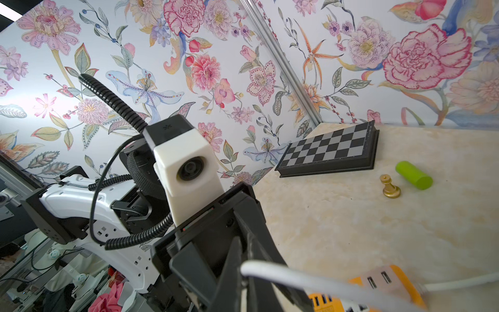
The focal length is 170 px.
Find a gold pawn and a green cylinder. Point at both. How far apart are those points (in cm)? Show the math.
Gold pawn: at (390, 191), depth: about 36.1 cm
Green cylinder: at (408, 170), depth: about 35.1 cm
Offset across the image: about 4.9 cm
Depth offset = 36.1 - 35.1 = 1.0 cm
Straight-line distance = sqrt(offset across the image^2 + depth offset^2) = sqrt(4.9^2 + 1.0^2) = 5.0 cm
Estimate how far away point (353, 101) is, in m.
0.609
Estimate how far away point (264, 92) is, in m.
0.791
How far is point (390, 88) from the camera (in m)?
0.476
